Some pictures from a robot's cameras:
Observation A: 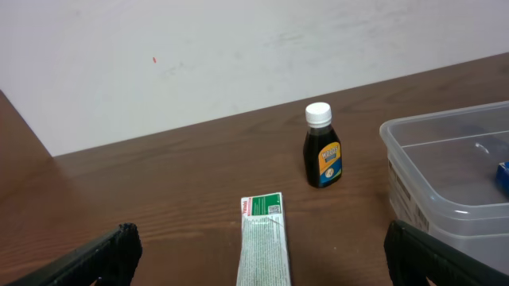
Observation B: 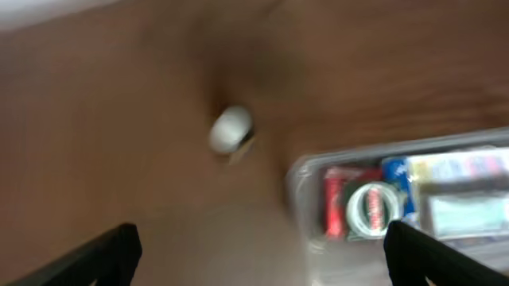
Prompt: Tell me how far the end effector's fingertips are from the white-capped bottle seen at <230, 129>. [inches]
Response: Approx. 6.6 inches.

